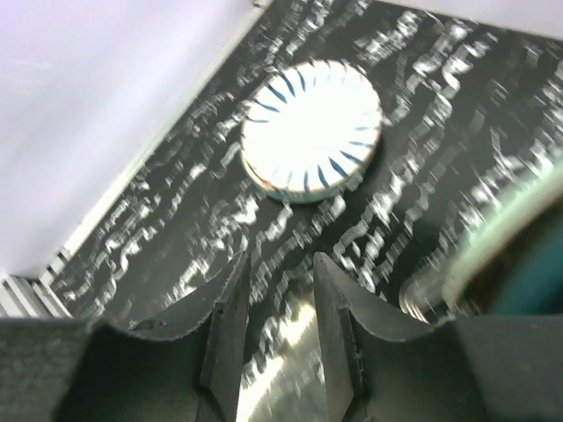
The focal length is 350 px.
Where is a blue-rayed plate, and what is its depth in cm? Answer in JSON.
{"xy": [311, 127], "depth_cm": 48.9}
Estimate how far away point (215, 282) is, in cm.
10.8
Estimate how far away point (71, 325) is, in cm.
3.4
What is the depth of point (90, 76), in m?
0.551
